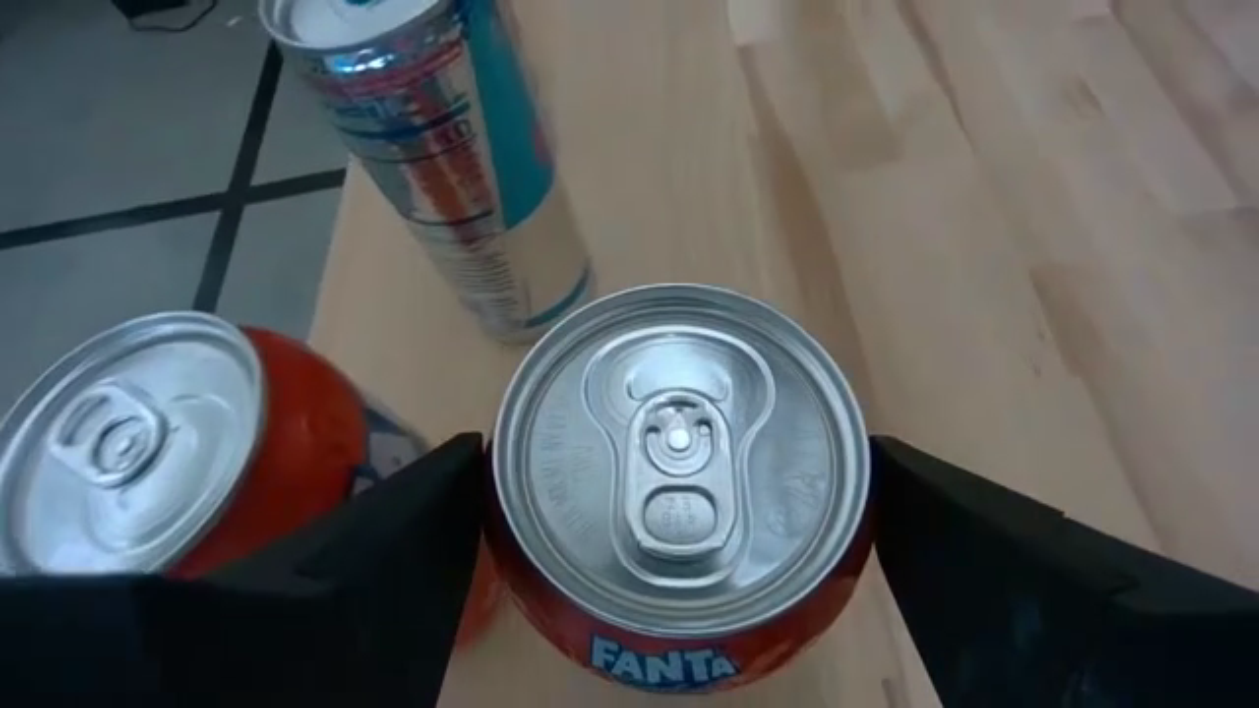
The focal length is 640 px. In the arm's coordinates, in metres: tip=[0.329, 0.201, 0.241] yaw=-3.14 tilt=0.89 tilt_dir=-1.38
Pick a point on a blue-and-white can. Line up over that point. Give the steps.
Blue-and-white can: pixel (443, 160)
Going straight down, the gripper lands at: (692, 471)
Offset right in the picture ≈ -0.062 m
Offset up in the picture ≈ 0.090 m
Picture right, in the arm's axes = (cos(yaw), sin(yaw)) = (cos(-3.14), sin(-3.14)) = (-1.000, -0.002)
Picture up, in the arm's axes = (-sin(yaw), cos(yaw)) = (0.002, -1.000)
Move = offset right · picture right + offset up · picture up = -0.062 · (-1.000, -0.002) + 0.090 · (0.002, -1.000) = (0.062, -0.090) m
Target = tip + move = (0.329, 0.201) + (0.062, -0.090) = (0.391, 0.111) m
Distance to move = √(0.062² + (-0.090)²) = 0.109 m
Lined up to begin with (within 0.02 m)? 0.109 ≥ 0.02, so no
